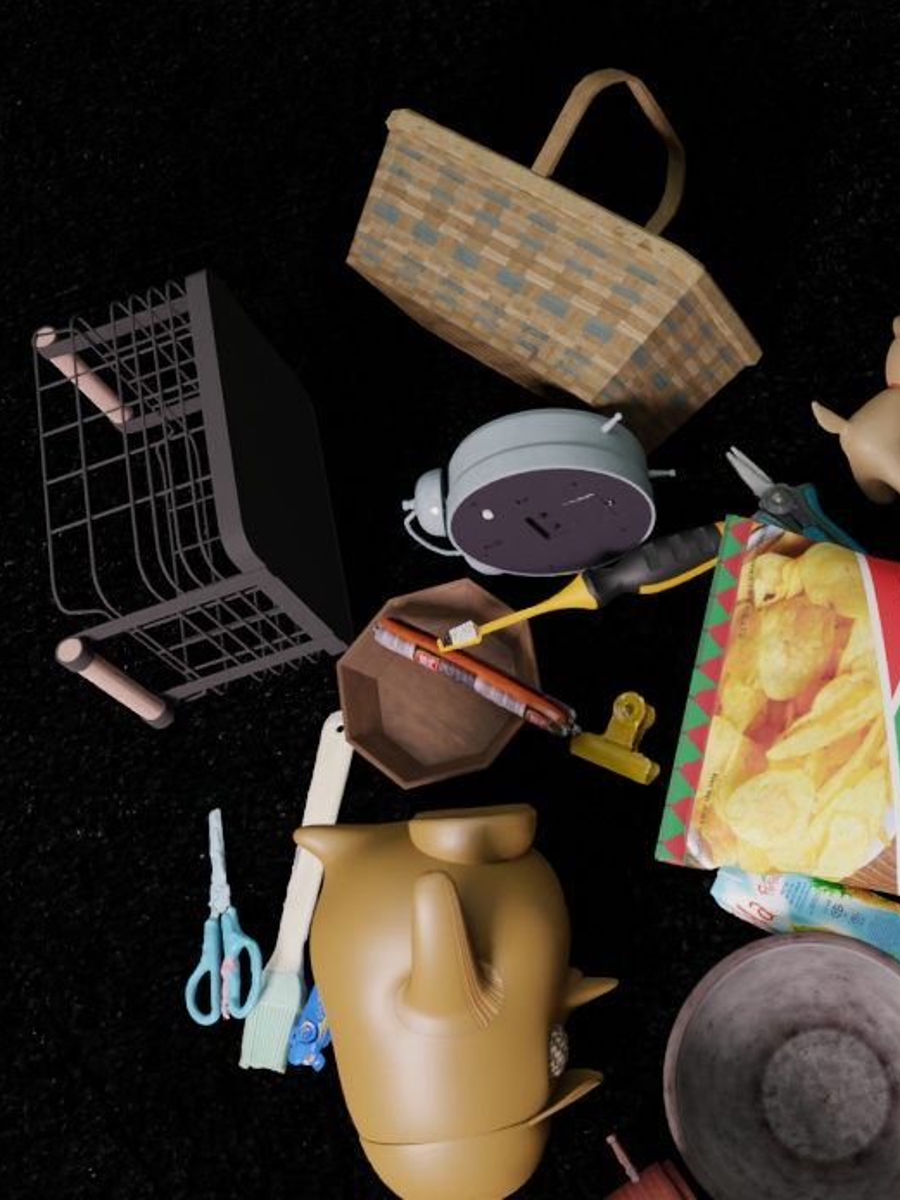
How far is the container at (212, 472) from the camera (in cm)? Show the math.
Edge pixels: (149, 290), (218, 688)
True span across the line of sight ≈ 25.0 cm
Span in pixels = √((218 − 149)² + (688 − 290)²) = 404 px
Focal length ≈ 1590 px
Distance from the camera = focal length × true span / span in pixels = 1590 × 25.0 / 404 = 98.4 cm
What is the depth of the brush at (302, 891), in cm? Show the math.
Edge pixels: (343, 718), (252, 1069)
True span across the line of sight ≈ 21.6 cm
Span in pixels = √((343 − 252)² + (1069 − 718)²) = 363 px
Distance from the camera = focal length × true span / span in pixels = 1590 × 21.6 / 363 = 94.6 cm
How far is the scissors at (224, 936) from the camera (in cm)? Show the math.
Edge pixels: (220, 810), (191, 1019)
True span across the line of sight ≈ 12.6 cm
Span in pixels = √((220 − 191)² + (1019 − 810)²) = 211 px
Distance from the camera = focal length × true span / span in pixels = 1590 × 12.6 / 211 = 94.9 cm
